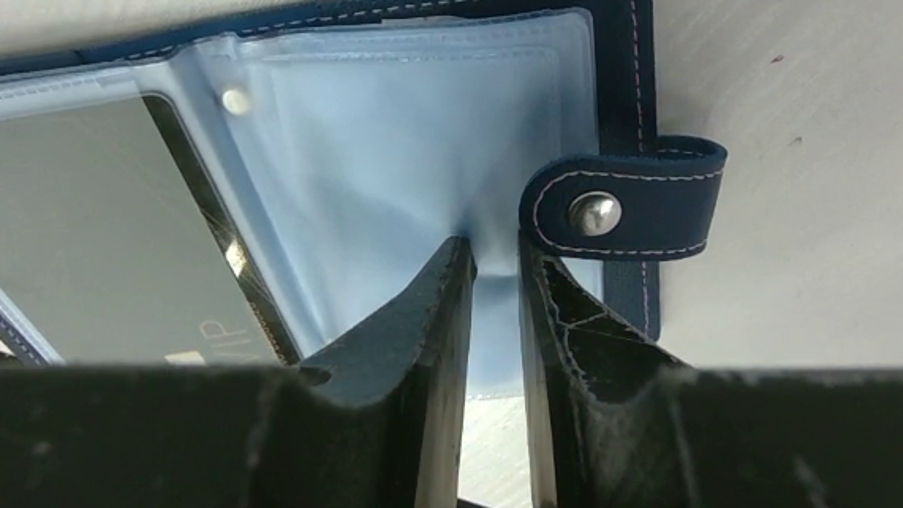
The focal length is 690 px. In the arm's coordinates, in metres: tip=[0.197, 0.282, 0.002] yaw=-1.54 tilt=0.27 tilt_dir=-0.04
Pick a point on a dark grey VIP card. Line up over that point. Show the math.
Dark grey VIP card: at (68, 193)
Spot straight below the gripper: (489, 245)
Error right in the image ≈ -0.083 m
Error up in the image ≈ 0.019 m
Image right, in the arm's axes = (cos(yaw), sin(yaw)) = (cos(-1.54), sin(-1.54)) = (0.031, -1.000)
Image up, in the arm's axes = (-sin(yaw), cos(yaw)) = (1.000, 0.031)
Move = error right * image right + error up * image up = -0.083 * (0.031, -1.000) + 0.019 * (1.000, 0.031) = (0.016, 0.084) m
New position = tip + move = (0.197, 0.282) + (0.016, 0.084) = (0.213, 0.366) m
Length of the move = sqrt(0.016^2 + 0.084^2) = 0.086 m
Already lined up (within 0.02 m)? 0.086 >= 0.02, so no
